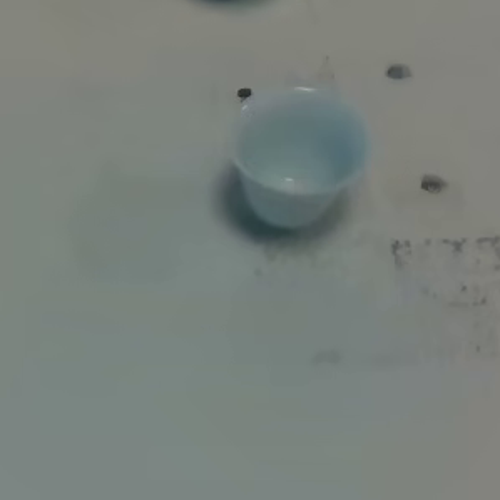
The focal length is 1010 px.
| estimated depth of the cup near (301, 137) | 423 mm |
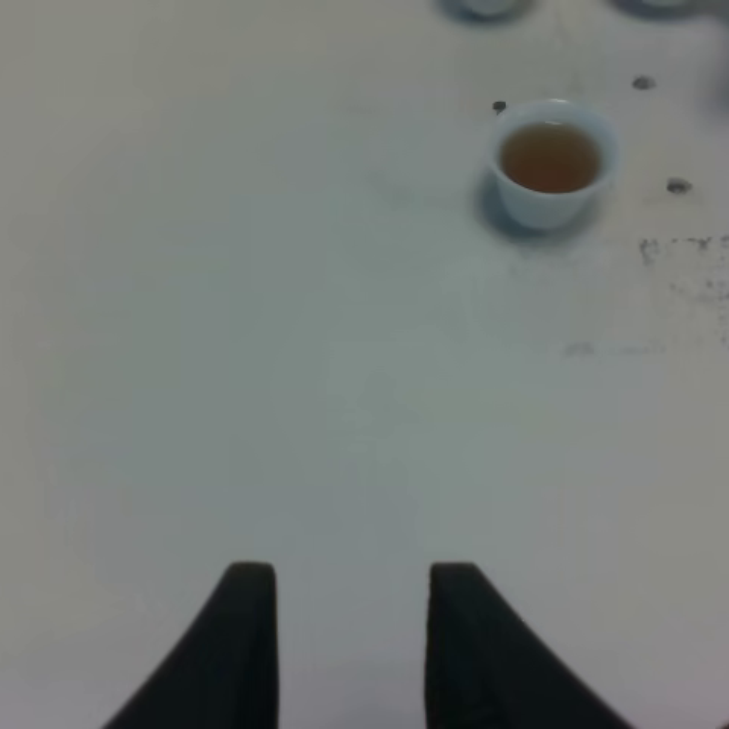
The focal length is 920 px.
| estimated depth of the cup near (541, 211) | 403 mm |
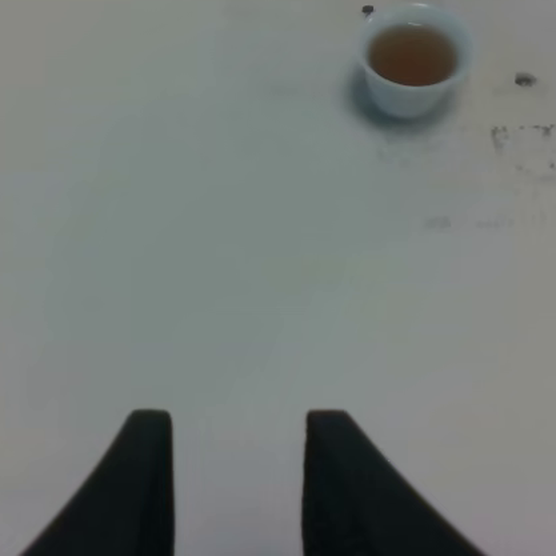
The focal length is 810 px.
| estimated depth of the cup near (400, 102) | 404 mm |
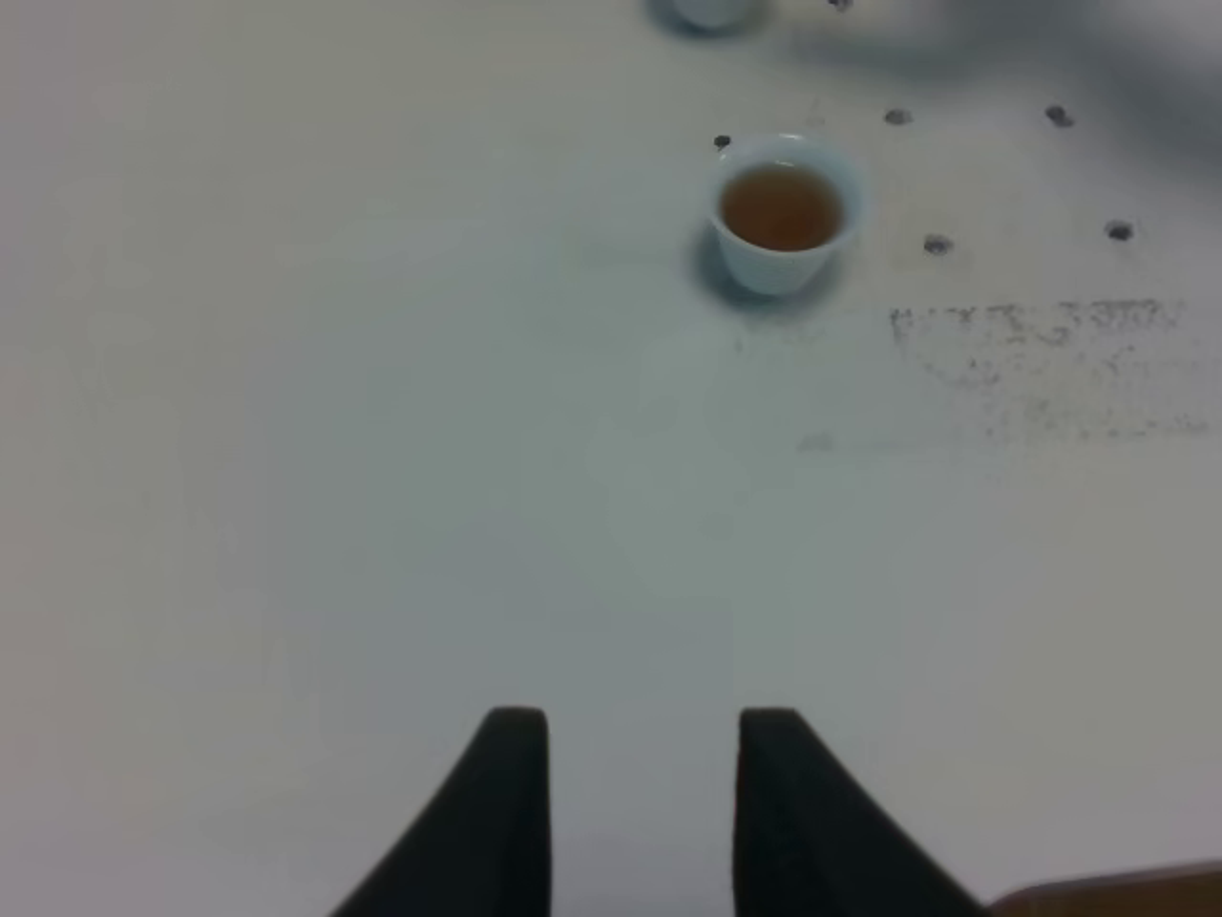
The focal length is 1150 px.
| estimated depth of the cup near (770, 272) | 406 mm |
